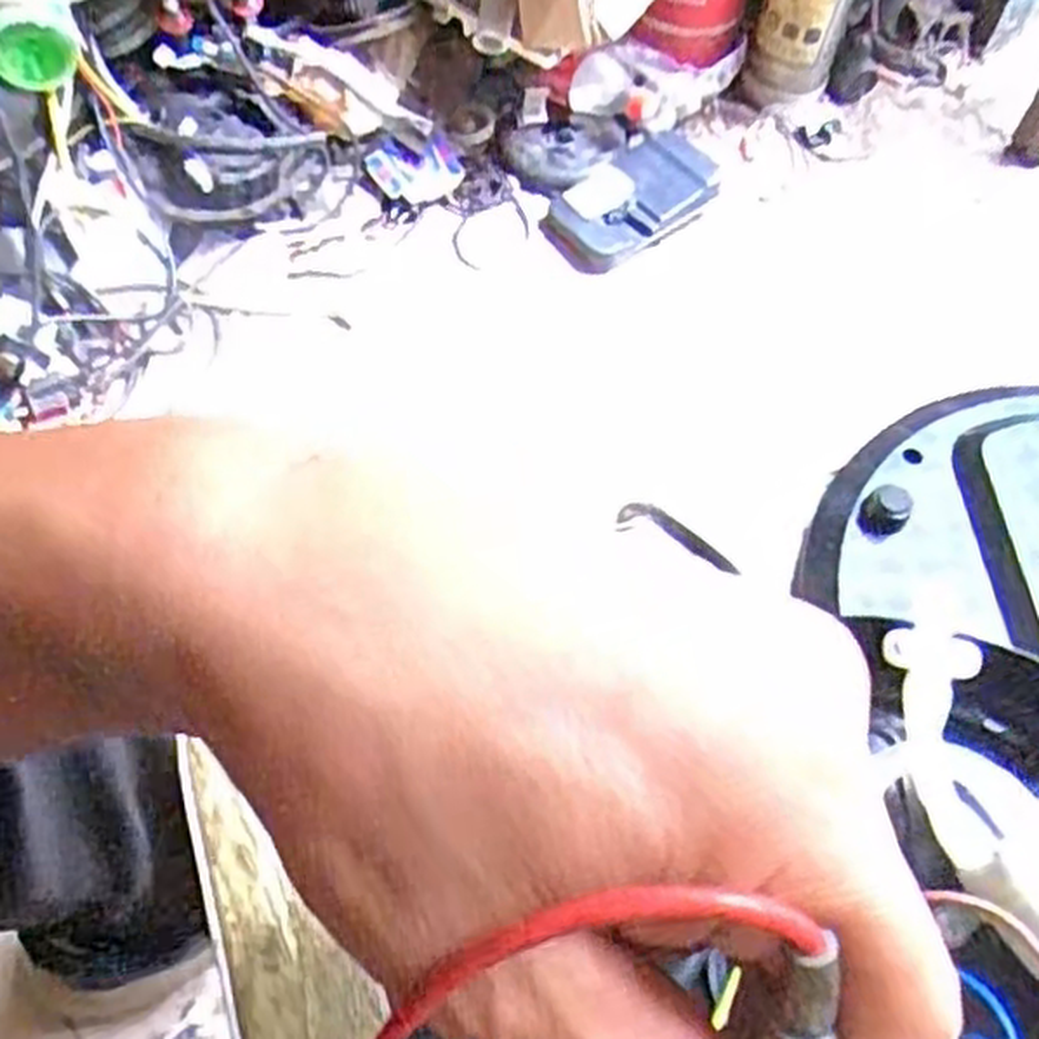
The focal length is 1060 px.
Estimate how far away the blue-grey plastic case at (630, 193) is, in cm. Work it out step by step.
Endpoints: (557, 250), (704, 153)
True size ≈ 17.8 cm
Size in the image = √((704 − 557)² + (250 − 153)²) = 176 px
Depth = focal length × true size / size in the image = 1060 × 17.8 / 176 = 107.2 cm
